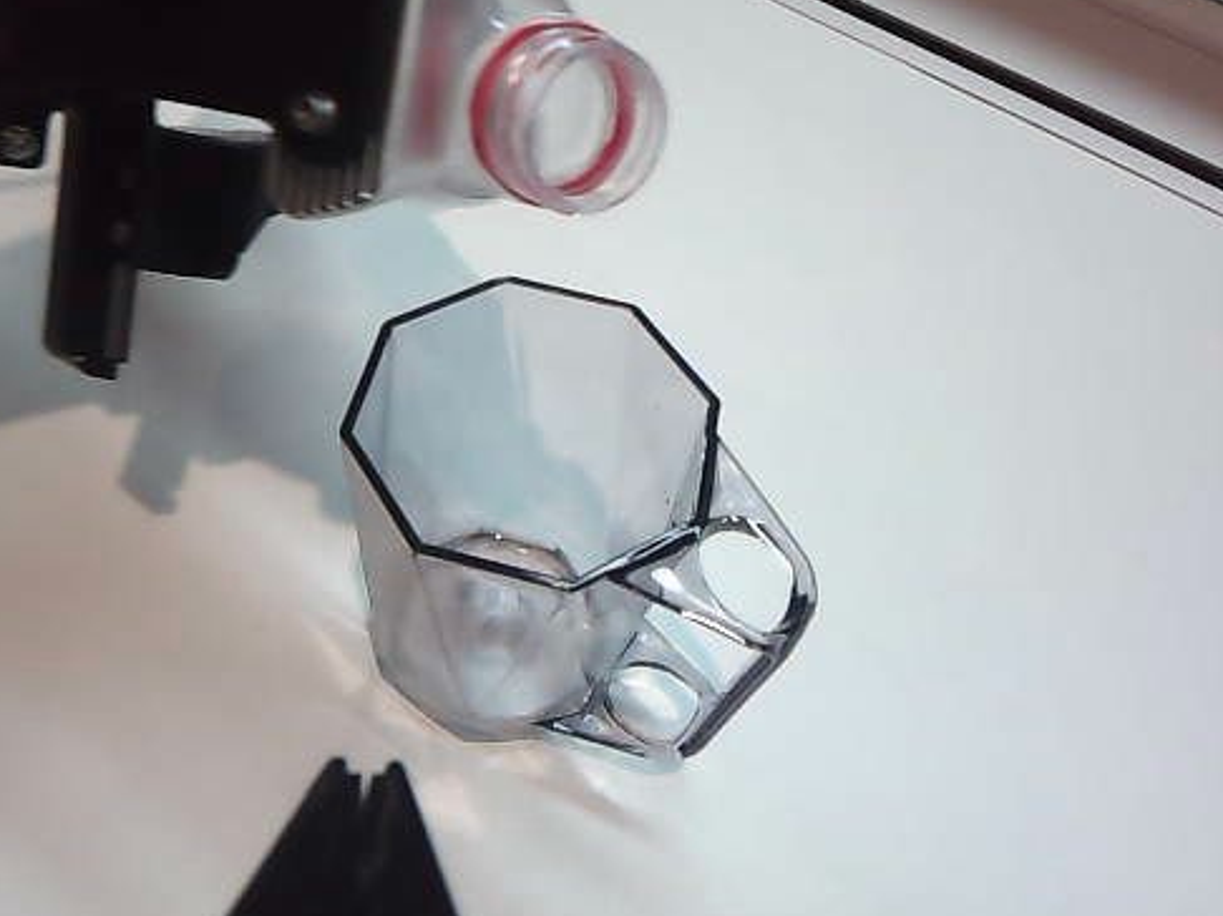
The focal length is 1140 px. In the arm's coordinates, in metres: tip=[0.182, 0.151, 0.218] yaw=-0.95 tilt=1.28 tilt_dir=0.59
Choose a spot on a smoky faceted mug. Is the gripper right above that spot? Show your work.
Smoky faceted mug: pixel (559, 615)
Going straight down, the gripper lands: below the picture
Offset right in the picture ≈ 0.037 m
Offset up in the picture ≈ 0.085 m
Picture right, in the arm's axes = (cos(yaw), sin(yaw)) = (cos(-0.95), sin(-0.95)) = (0.582, -0.813)
Picture up, in the arm's axes = (-sin(yaw), cos(yaw)) = (0.813, 0.582)
Move = offset right × picture right + offset up × picture up = 0.037 × (0.582, -0.813) + 0.085 × (0.813, 0.582) = (0.091, 0.019) m
New position = tip + move = (0.182, 0.151) + (0.091, 0.019) = (0.273, 0.170) m
Distance to move = √(0.091² + 0.019²) = 0.093 m
Lined up (within 0.02 m)? 0.093 ≥ 0.02, so no
